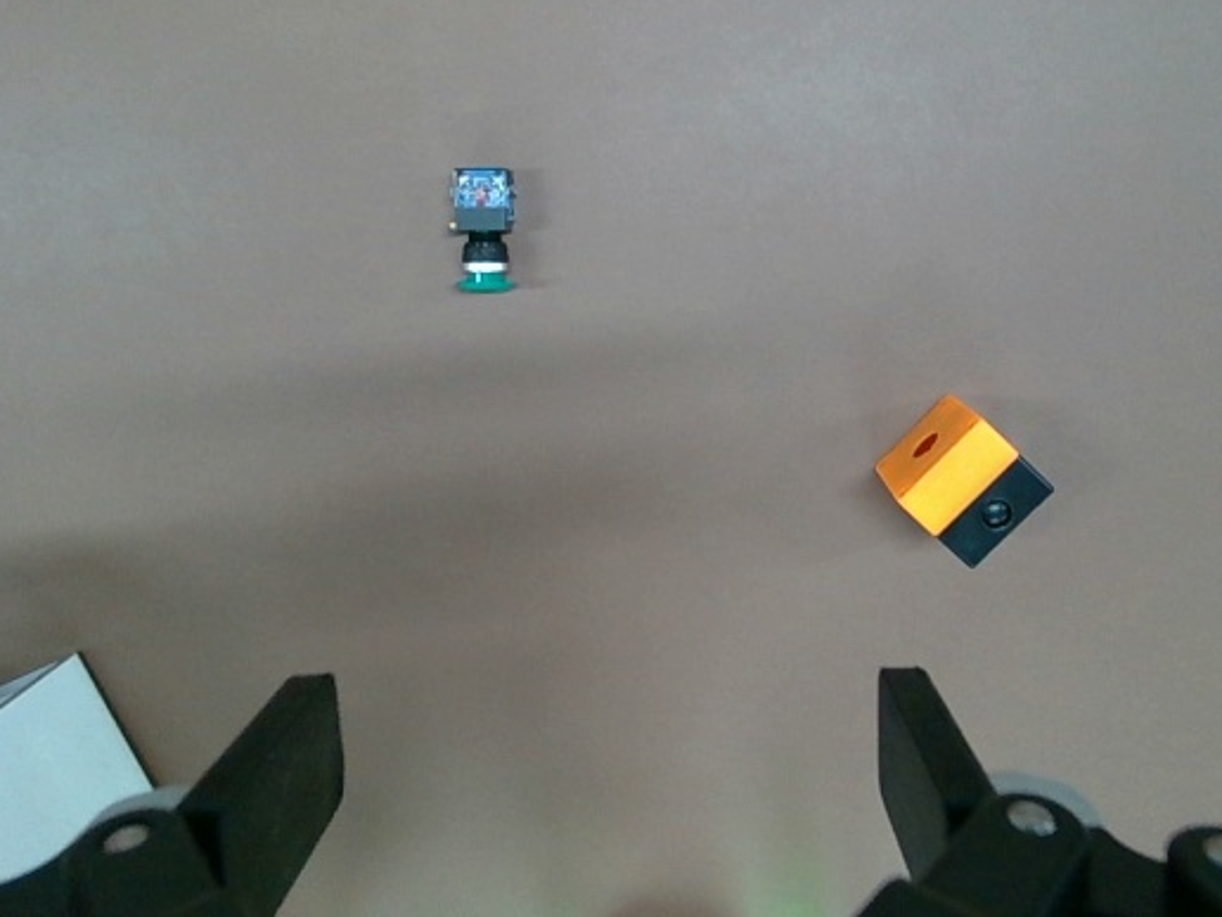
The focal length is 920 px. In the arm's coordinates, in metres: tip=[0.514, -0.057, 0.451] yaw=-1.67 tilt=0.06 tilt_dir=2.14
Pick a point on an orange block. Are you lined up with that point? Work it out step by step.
Orange block: pixel (953, 456)
Where the gripper would land: (680, 336)
Gap right in the picture ≈ 0.165 m
Gap up in the picture ≈ -0.064 m
Picture right, in the arm's axes = (cos(yaw), sin(yaw)) = (cos(-1.67), sin(-1.67)) = (-0.099, -0.995)
Picture up, in the arm's axes = (-sin(yaw), cos(yaw)) = (0.995, -0.099)
Move = gap right * picture right + gap up * picture up = 0.165 * (-0.099, -0.995) + (-0.064) * (0.995, -0.099) = (-0.080, -0.158) m
New position = tip + move = (0.514, -0.057) + (-0.080, -0.158) = (0.434, -0.215) m
Distance to move = sqrt((-0.080)^2 + (-0.158)^2) = 0.177 m
Lined up (within 0.02 m)? 0.177 >= 0.02, so no
